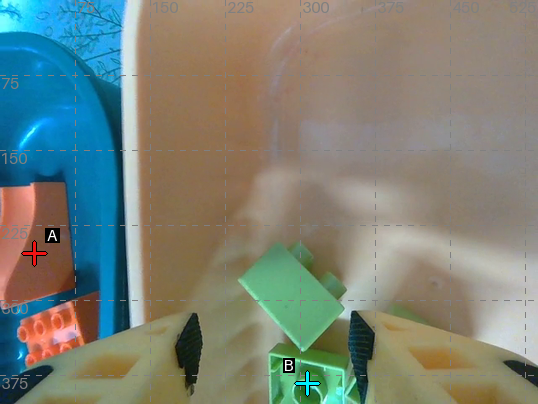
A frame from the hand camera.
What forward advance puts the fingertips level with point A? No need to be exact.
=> 8 cm
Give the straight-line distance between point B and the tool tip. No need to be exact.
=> 5 cm
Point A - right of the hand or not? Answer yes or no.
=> No
